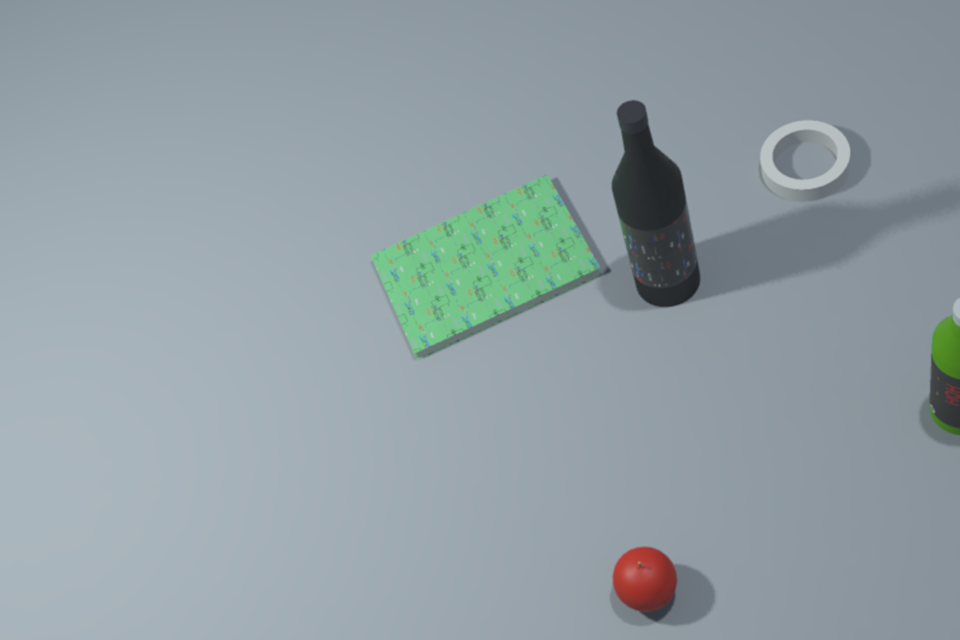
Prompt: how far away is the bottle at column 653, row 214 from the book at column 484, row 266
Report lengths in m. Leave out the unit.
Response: 0.29

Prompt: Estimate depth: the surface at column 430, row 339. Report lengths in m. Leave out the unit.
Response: 1.76

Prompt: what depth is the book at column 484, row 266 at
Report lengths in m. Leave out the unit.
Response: 1.80

